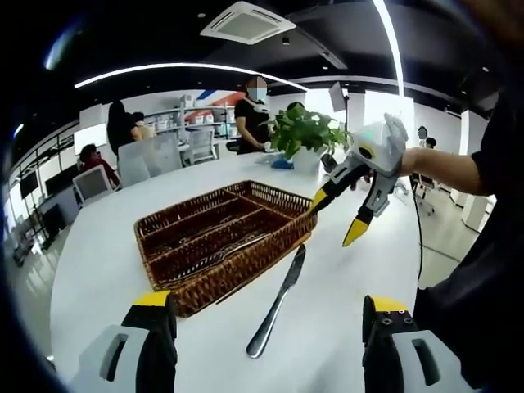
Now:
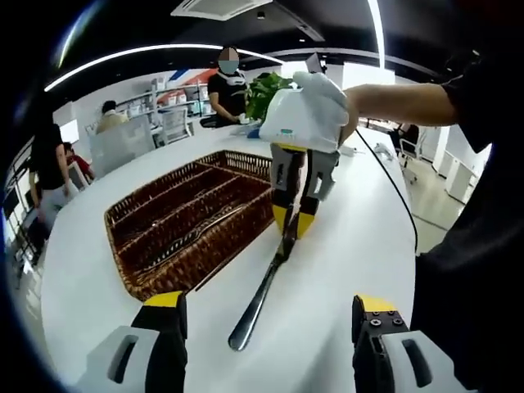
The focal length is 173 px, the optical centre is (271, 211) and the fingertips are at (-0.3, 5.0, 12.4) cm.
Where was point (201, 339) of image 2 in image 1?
[218, 345]
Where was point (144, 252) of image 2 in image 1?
[172, 265]
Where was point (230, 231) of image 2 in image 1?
[252, 257]
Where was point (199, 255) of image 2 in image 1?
[223, 274]
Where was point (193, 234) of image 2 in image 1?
[218, 256]
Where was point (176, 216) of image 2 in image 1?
[204, 238]
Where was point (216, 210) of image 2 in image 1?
[240, 236]
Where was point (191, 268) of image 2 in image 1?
[216, 285]
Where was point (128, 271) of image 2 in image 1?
[156, 279]
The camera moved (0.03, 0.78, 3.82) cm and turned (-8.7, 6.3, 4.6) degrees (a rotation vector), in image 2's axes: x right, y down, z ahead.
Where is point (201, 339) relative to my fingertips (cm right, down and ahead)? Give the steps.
Same point in image 1: (218, 345)
Lens distortion: too large to triangulate
Depth by eye ≈ 13.1 cm
Right of the camera ≈ -7.2 cm
Down from the camera ≈ 13.2 cm
From the fingertips = (right, down, depth) - fingertips = (-7.2, 13.2, 13.1) - (-0.3, 5.0, 12.4) = (-6.9, 8.2, 0.7) cm
If I closed now, would that point be between the fingertips? no
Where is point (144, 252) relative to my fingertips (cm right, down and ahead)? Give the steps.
Same point in image 1: (172, 265)
Lens distortion: too large to triangulate
Depth by eye ≈ 19.1 cm
Right of the camera ≈ -17.8 cm
Down from the camera ≈ 5.8 cm
From the fingertips = (right, down, depth) - fingertips = (-17.8, 5.8, 19.1) - (-0.3, 5.0, 12.4) = (-17.5, 0.8, 6.7) cm
If I closed now, would that point be between the fingertips? no
